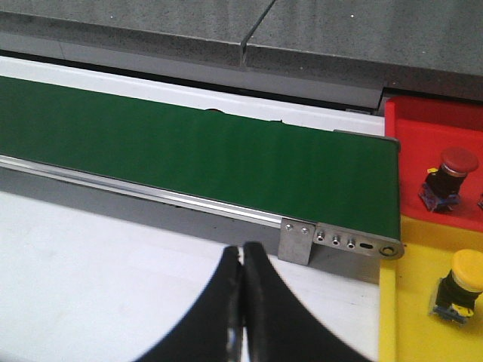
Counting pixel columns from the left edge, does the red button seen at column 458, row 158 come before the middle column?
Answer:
no
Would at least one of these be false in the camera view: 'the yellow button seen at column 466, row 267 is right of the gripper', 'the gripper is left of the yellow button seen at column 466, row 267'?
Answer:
no
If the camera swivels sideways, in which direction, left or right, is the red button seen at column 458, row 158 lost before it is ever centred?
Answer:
left
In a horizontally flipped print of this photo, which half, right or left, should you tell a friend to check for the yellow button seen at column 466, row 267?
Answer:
left
